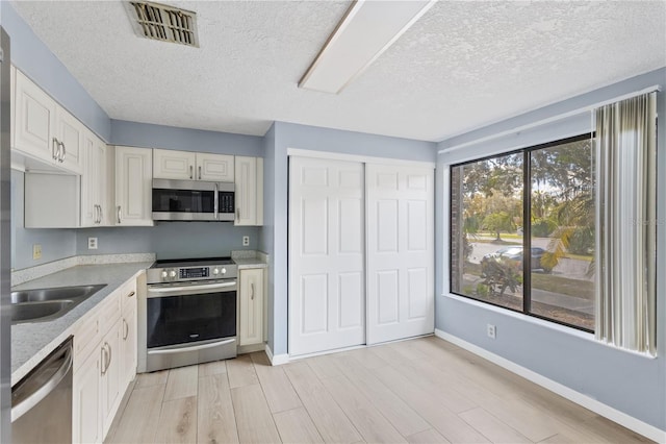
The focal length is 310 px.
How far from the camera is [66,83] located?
2.08 metres

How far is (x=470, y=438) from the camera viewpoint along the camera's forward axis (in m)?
2.03

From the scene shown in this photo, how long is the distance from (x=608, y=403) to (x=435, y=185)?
2.54 meters

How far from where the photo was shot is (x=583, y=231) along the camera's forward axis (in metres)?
2.54

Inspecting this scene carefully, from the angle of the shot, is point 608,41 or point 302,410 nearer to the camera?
point 608,41

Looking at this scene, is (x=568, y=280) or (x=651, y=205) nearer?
(x=651, y=205)

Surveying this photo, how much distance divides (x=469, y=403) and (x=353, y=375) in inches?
38.5

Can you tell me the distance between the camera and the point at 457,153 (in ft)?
12.0

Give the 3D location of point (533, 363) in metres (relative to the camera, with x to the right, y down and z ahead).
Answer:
(1.76, 1.24, 2.75)

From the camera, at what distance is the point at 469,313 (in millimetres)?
3418

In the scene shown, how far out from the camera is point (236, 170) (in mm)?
3518

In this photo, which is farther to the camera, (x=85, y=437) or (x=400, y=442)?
(x=400, y=442)

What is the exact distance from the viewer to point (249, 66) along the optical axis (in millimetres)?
2047

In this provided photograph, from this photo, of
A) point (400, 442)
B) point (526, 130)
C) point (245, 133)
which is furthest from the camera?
point (245, 133)

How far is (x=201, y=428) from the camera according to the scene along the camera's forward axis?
2.11 meters

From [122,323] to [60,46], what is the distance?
1.84 metres

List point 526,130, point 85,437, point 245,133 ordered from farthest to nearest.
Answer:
point 245,133 → point 526,130 → point 85,437

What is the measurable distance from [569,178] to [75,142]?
3869 millimetres

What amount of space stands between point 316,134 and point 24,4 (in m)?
2.23

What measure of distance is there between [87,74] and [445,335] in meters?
4.16

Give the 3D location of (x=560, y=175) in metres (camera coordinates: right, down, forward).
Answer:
(1.97, -0.40, 2.71)

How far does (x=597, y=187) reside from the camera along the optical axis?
2309mm

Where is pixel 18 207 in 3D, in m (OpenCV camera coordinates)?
(-2.19, -0.10, 2.18)
